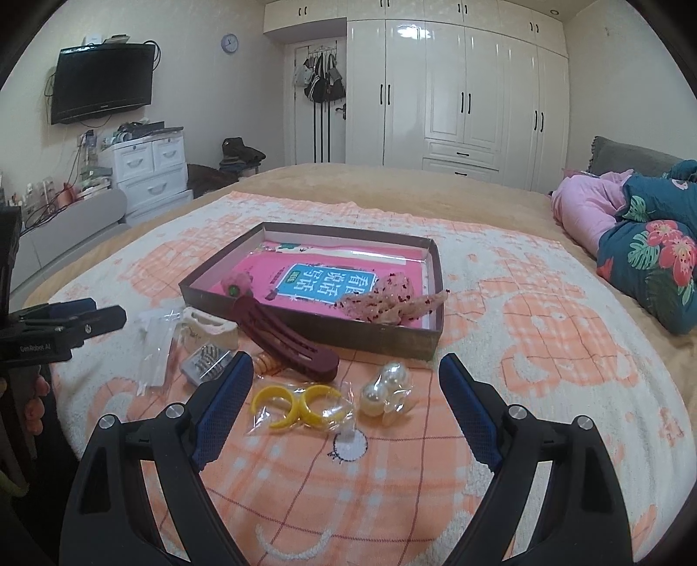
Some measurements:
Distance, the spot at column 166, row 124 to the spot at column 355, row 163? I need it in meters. 1.879 m.
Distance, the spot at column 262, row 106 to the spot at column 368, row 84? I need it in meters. 1.248 m.
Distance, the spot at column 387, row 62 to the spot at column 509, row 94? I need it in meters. 1.241 m.
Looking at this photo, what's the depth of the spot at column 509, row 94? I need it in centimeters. 173.3 cm.
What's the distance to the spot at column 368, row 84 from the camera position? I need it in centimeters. 211.7 cm.
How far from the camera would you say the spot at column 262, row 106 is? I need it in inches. 97.8 in.
